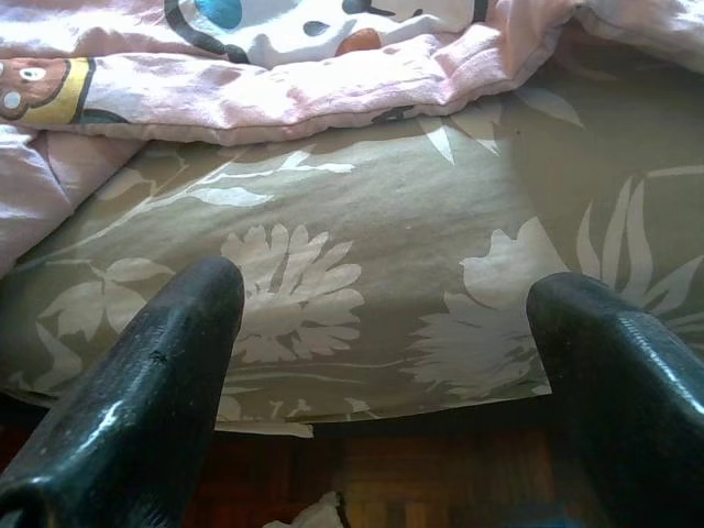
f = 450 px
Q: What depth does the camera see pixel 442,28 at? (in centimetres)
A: 25.2
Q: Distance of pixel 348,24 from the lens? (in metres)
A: 0.276
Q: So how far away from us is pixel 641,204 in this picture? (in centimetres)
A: 21.8
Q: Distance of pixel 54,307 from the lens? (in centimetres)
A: 26.9
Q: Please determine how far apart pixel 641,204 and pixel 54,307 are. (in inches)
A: 13.1
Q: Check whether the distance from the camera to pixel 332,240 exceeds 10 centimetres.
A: yes
